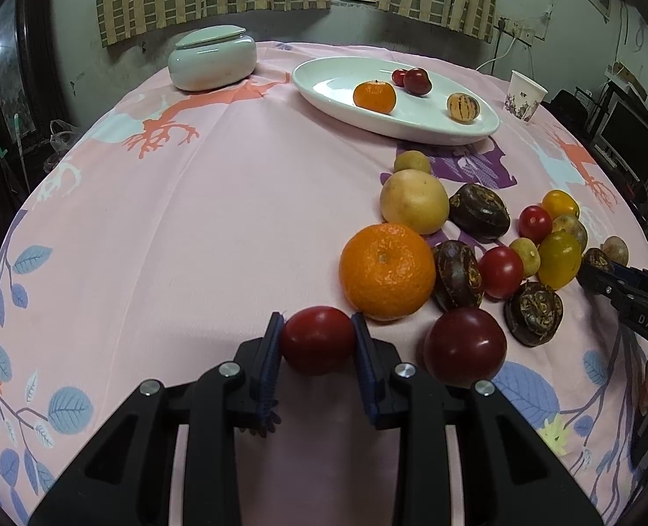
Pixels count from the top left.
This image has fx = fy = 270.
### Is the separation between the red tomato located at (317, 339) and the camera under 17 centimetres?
yes

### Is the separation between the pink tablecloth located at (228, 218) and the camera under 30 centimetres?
yes

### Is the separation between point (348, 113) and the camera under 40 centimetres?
yes

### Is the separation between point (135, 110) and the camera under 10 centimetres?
no

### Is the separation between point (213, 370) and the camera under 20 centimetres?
yes

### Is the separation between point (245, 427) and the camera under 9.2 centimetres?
yes

